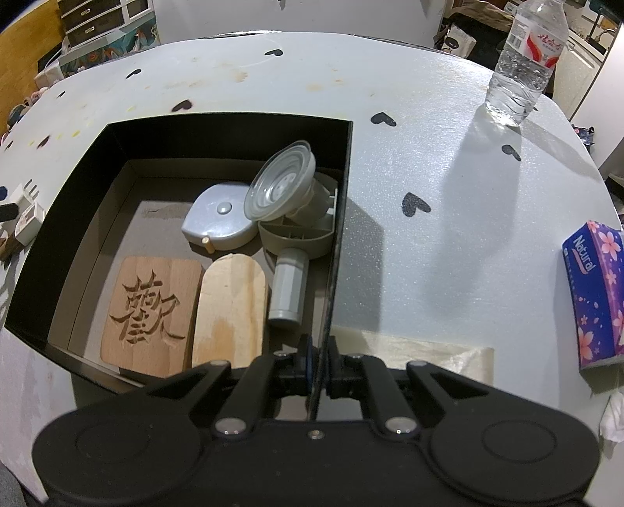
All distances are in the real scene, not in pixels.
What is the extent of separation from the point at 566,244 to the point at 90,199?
1.373 ft

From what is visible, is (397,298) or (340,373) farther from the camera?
(397,298)

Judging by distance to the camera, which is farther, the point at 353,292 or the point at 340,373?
the point at 353,292

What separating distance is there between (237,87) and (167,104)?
9.4 cm

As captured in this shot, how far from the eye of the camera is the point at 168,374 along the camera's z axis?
0.141m

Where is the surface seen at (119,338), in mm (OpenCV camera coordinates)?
(-125, 43, 147)

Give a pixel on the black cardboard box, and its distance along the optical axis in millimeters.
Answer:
[234, 135], 183 millimeters

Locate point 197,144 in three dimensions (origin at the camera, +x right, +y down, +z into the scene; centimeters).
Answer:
(-9.2, -9.5, 19.2)

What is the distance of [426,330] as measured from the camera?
18.1cm

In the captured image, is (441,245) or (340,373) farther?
(441,245)

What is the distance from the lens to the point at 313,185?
0.167 m

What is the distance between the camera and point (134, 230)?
0.204m

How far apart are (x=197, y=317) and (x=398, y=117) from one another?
277 millimetres

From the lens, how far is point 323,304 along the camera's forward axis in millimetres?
184

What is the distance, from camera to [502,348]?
0.176 metres

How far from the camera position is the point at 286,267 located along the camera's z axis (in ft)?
0.565

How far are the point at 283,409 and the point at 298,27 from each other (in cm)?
120.6

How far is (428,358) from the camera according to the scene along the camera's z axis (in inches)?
6.79
